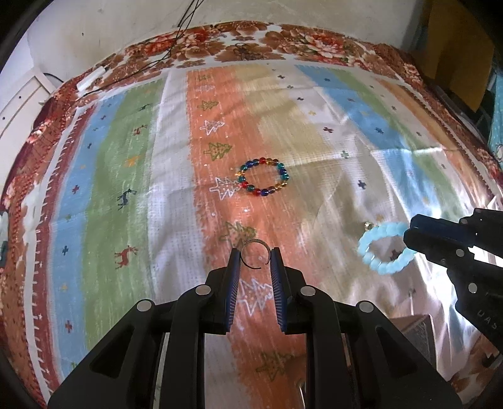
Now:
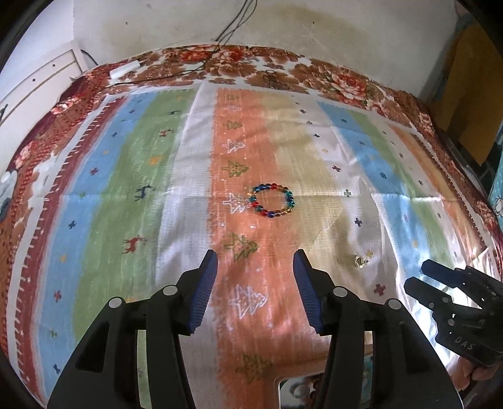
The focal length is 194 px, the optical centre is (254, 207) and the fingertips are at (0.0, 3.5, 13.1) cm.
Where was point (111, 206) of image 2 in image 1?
[97, 221]
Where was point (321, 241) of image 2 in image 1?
[325, 212]
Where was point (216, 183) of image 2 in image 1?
[199, 171]
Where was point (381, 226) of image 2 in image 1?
[387, 185]
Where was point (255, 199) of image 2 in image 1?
[244, 179]
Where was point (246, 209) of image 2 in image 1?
[236, 192]
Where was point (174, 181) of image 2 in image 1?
[155, 178]
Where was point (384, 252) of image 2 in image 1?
[394, 214]
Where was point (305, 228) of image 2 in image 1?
[304, 201]
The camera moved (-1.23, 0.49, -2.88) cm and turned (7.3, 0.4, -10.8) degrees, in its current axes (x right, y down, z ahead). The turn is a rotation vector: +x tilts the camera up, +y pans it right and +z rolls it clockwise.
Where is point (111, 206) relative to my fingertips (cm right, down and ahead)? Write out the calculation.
Match in image 1: (97, 221)
Lens distortion: too large to triangulate
Depth by eye ≈ 23.5 cm
Right of the camera ≈ -21.8 cm
Down from the camera ≈ -0.2 cm
Offset = (right, down, depth) − fingertips = (-21.8, -0.2, 23.5) − (0.0, 3.5, 13.1) = (-21.8, -3.7, 10.4) cm
Between the fingers? no
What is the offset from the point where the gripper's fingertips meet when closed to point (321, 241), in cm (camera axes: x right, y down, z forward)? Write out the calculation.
Match in image 1: (325, 212)
Lens distortion: small
With the camera's turn undone = (325, 212) rotated by (-7.3, -0.4, 10.8) degrees = (320, 250)
Shift in y = 250 − 241 = 9 px, too small to triangulate
Depth by eye ≈ 26.0 cm
Right of the camera ≈ 9.4 cm
Down from the camera ≈ 4.7 cm
Offset = (right, down, depth) − fingertips = (9.4, 4.7, 26.0) − (0.0, 3.5, 13.1) = (9.4, 1.2, 12.9) cm
Between the fingers? no
